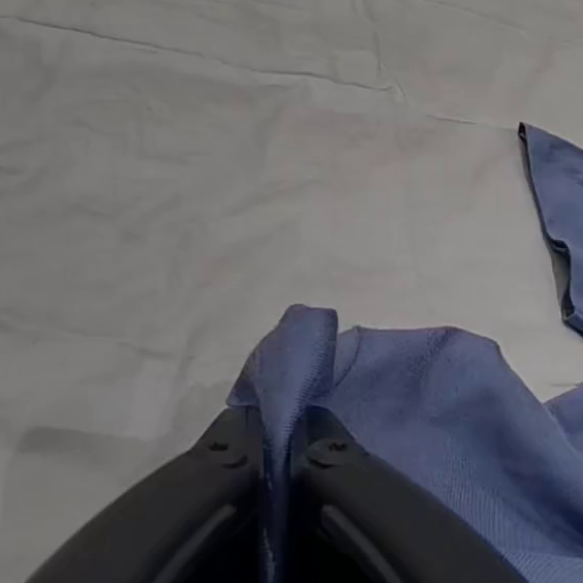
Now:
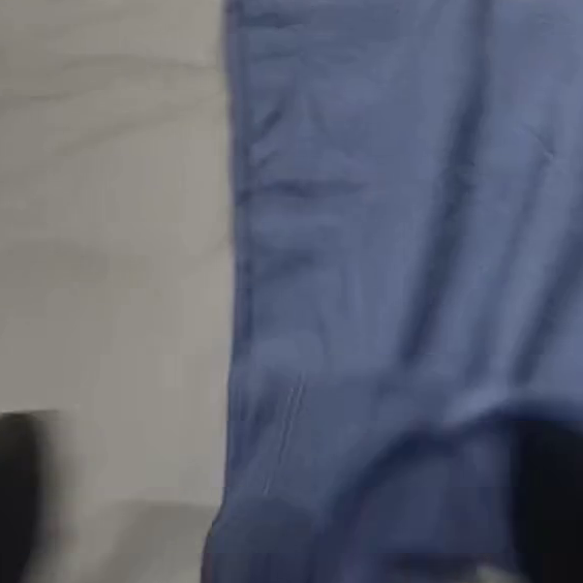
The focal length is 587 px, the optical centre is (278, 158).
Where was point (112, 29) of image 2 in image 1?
[0, 398]
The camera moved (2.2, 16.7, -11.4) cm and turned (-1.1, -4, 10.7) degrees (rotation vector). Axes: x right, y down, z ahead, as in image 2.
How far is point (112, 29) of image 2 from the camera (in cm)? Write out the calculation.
In image 1: (0, 398)
Lens distortion: too large to triangulate
Depth ~ 30.4 cm
